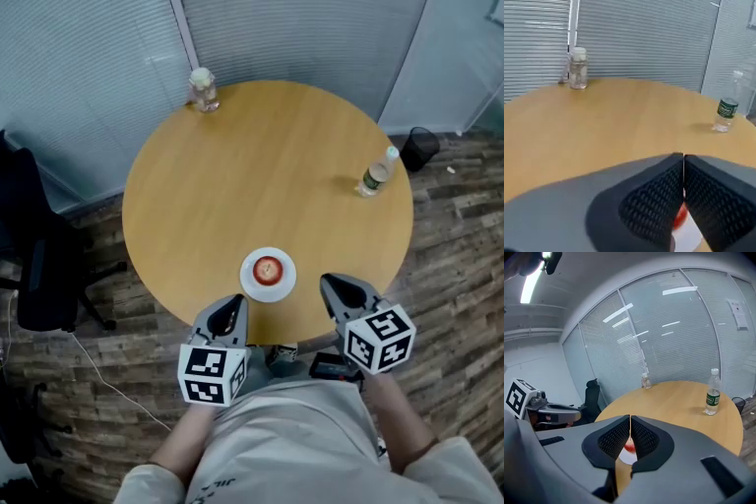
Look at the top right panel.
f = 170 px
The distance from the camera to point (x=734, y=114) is 501 mm.
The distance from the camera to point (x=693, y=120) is 608 mm.
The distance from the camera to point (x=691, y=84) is 1326 mm.
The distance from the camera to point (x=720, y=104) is 514 mm.
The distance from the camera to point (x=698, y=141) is 507 mm.
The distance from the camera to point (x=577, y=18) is 793 mm.
